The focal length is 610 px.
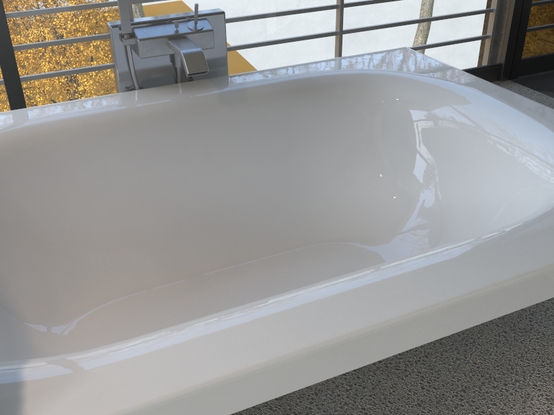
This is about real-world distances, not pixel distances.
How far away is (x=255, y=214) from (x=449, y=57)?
3548 millimetres

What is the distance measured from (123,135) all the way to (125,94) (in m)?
0.19

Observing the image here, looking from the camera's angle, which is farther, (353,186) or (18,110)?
(353,186)

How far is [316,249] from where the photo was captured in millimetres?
2036

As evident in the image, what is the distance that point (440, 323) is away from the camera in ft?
3.57

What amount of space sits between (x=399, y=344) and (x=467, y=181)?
38.2 inches

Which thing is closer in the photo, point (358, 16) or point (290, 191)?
point (290, 191)

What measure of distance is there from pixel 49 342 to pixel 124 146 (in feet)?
2.03

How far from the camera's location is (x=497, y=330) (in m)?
1.74

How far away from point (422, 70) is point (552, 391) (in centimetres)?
112

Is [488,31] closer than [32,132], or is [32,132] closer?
[32,132]

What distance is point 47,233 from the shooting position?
70.6 inches

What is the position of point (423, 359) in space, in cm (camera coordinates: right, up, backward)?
(39, -41, -164)

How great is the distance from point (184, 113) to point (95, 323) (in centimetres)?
70

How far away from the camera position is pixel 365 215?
2101mm

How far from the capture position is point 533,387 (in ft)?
5.11

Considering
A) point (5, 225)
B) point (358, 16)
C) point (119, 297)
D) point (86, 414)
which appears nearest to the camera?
point (86, 414)

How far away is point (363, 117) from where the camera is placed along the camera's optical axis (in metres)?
2.12

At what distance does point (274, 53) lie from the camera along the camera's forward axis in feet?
14.1

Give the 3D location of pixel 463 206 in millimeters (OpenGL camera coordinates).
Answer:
(577, 3, -1893)

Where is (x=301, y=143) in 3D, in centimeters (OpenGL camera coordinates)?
(9, 22, -211)

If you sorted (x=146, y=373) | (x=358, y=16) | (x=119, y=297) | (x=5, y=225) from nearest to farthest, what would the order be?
(x=146, y=373)
(x=5, y=225)
(x=119, y=297)
(x=358, y=16)

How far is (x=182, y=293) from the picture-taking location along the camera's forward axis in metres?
1.85
